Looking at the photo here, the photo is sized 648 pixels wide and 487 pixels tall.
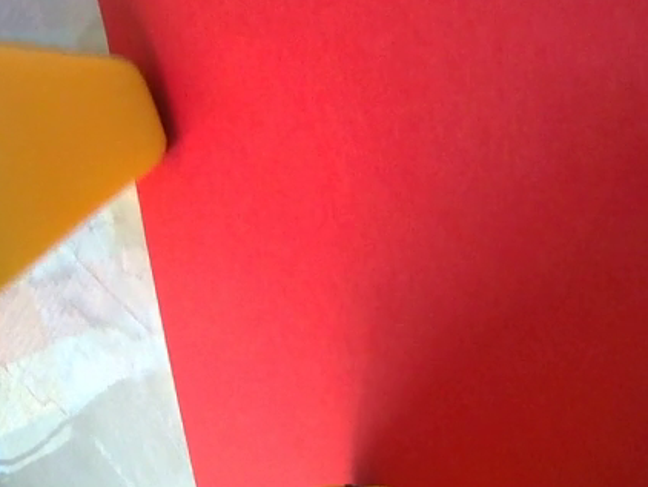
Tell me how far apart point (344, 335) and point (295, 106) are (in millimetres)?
30

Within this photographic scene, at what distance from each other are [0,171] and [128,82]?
0.022 m

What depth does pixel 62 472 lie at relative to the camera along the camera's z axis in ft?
0.721

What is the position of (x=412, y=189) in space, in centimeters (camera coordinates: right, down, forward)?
(1.0, -0.6, 6.6)

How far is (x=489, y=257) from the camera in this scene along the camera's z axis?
0.201ft

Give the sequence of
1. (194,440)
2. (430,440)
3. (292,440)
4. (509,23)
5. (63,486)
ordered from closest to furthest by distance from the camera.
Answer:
(509,23) → (430,440) → (292,440) → (194,440) → (63,486)

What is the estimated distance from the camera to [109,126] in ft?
0.279

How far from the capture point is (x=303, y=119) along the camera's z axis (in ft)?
0.245

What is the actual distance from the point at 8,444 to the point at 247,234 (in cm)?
25.0

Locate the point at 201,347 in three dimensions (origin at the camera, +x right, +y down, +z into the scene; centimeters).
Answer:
(-2.2, 1.9, 10.9)

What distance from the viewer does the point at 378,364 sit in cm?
7.7

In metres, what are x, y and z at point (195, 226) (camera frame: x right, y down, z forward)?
(-0.020, -0.003, 0.098)

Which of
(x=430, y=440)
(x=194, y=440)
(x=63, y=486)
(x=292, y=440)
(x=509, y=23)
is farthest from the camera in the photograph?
(x=63, y=486)

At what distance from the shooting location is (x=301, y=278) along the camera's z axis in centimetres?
8.3

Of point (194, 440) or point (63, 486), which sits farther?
point (63, 486)

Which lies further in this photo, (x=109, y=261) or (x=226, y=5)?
(x=109, y=261)

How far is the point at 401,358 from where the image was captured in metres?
0.074

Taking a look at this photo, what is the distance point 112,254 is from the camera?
12.6cm

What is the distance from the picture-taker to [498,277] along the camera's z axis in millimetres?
61

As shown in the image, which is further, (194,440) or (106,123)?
(194,440)
